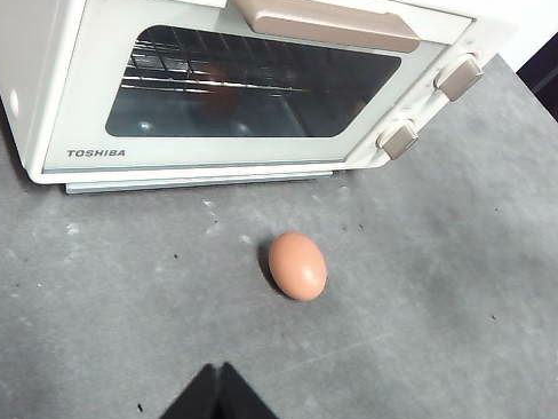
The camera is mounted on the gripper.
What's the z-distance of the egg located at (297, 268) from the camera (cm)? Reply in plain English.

The egg located at (297, 268) sits about 41.7 centimeters away.

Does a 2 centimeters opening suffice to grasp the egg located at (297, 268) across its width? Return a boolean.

False

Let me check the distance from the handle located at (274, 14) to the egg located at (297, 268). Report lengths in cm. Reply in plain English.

Close to 20.5 centimeters.

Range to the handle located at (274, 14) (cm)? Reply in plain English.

Roughly 26.7 centimeters from the viewpoint.

